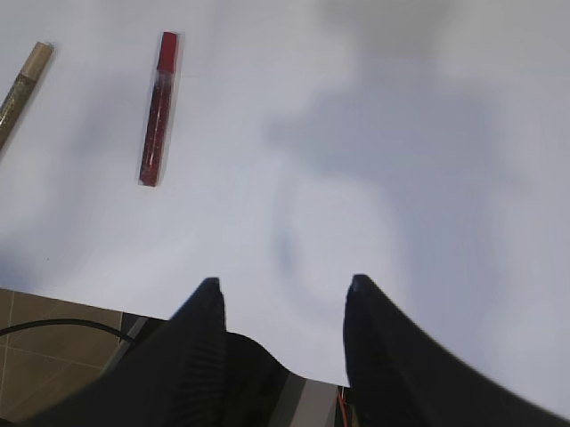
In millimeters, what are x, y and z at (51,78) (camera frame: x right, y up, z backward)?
(-213, 107, -398)

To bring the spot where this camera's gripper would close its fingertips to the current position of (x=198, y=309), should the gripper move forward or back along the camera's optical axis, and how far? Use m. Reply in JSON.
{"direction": "back", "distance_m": 0.025}

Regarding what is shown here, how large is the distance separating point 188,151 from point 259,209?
3.14 inches

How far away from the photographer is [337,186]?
13.87 inches

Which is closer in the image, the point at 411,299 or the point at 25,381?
the point at 411,299

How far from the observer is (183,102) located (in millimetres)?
376

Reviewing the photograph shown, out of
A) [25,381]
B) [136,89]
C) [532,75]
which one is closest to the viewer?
[532,75]

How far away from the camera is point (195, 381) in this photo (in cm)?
8.5

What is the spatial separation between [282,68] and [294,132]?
0.054m

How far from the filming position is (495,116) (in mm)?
333

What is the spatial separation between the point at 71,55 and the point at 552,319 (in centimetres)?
45.0

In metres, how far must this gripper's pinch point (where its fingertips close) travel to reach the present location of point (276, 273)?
0.242

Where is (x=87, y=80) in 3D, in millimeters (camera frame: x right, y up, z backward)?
(-177, 103, -391)

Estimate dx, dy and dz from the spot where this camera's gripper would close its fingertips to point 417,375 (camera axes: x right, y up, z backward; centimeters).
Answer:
(2.3, -0.4, 4.9)

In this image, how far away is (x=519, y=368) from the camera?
328mm

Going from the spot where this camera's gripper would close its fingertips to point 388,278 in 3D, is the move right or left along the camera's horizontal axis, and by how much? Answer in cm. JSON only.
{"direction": "right", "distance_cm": 8.1}

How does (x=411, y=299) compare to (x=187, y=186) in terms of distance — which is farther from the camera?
(x=187, y=186)

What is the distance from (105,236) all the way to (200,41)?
0.188 m

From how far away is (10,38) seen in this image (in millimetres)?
406

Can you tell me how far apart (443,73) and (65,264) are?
0.358 metres

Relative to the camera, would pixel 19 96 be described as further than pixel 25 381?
No

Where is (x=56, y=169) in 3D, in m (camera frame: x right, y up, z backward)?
(-0.207, 0.024, -0.395)

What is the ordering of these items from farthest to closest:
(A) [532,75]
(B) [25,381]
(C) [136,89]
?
(B) [25,381] → (C) [136,89] → (A) [532,75]

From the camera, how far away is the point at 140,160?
1.252 ft

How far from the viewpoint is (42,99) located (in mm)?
399

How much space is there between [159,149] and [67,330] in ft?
3.499

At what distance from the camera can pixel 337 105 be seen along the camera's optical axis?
0.354m
